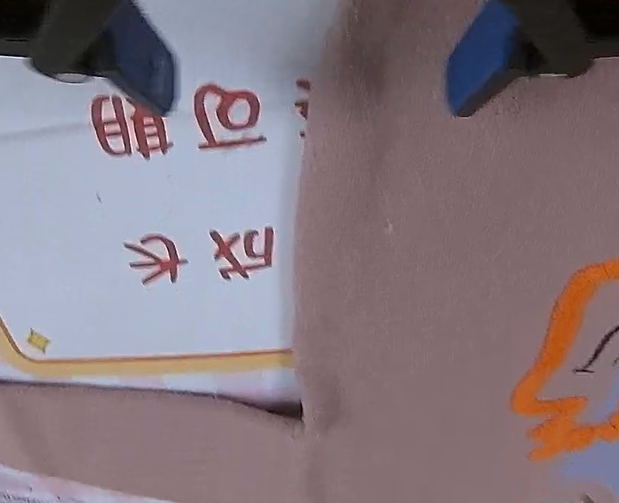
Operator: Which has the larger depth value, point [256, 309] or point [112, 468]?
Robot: point [112, 468]
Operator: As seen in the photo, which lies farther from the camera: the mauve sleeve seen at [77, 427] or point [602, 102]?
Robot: the mauve sleeve seen at [77, 427]
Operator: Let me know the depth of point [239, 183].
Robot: 8.6 inches
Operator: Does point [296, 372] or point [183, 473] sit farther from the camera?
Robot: point [183, 473]
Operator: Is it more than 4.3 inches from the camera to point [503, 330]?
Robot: yes
